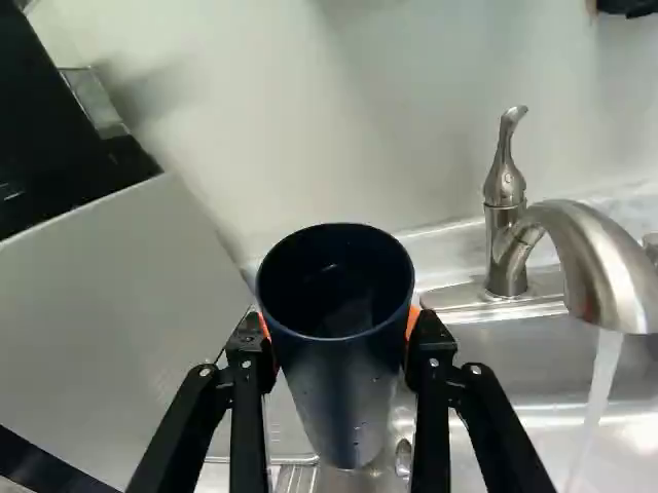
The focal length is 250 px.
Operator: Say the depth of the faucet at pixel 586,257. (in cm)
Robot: 15 centimeters.
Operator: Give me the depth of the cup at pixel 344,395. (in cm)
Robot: 11 centimeters.
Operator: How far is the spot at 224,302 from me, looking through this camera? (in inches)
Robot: 18 inches.
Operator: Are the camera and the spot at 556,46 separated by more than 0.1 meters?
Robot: Yep.
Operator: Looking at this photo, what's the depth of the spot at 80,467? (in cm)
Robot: 23 centimeters.
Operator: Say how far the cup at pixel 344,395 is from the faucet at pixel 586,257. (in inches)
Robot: 7 inches.
